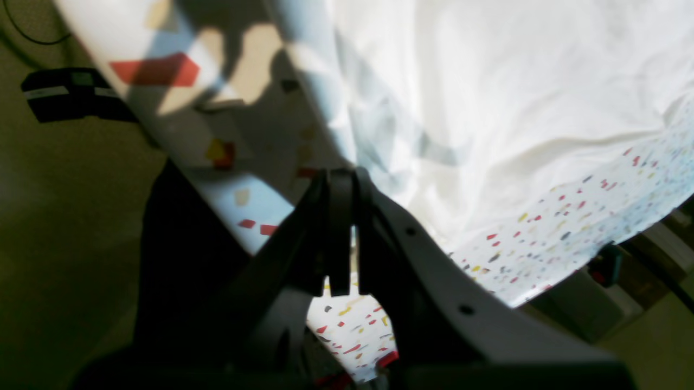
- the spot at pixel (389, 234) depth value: 8.2cm.
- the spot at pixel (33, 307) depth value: 101.4cm.
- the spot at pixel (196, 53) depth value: 9.0cm.
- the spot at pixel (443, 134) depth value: 14.2cm.
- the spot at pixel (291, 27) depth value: 9.4cm.
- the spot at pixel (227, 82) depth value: 10.0cm.
